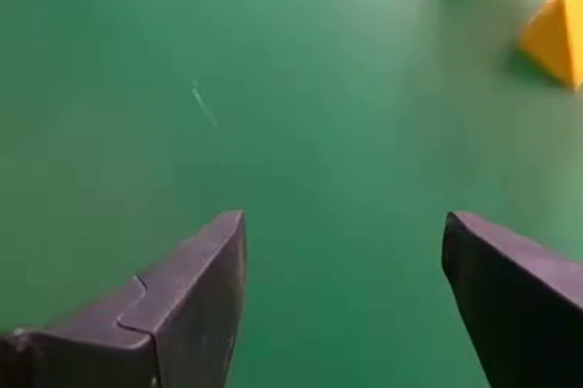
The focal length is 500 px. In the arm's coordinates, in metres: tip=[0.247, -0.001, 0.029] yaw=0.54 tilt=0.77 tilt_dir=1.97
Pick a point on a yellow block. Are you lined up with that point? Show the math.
Yellow block: pixel (563, 37)
Where the gripper would land if lowered vertically: (323, 266)
Error right in the image ≈ 0.086 m
Error up in the image ≈ 0.080 m
Image right, in the arm's axes = (cos(yaw), sin(yaw)) = (cos(0.54), sin(0.54)) = (0.858, 0.514)
Image up, in the arm's axes = (-sin(yaw), cos(yaw)) = (-0.514, 0.858)
Move = error right × image right + error up × image up = 0.086 × (0.858, 0.514) + 0.080 × (-0.514, 0.858) = (0.033, 0.113) m
Target = tip + move = (0.247, -0.001) + (0.033, 0.113) = (0.280, 0.112) m
Length of the move = √(0.033² + 0.113²) = 0.118 m
Lined up (within 0.02 m)? 0.118 ≥ 0.02, so no
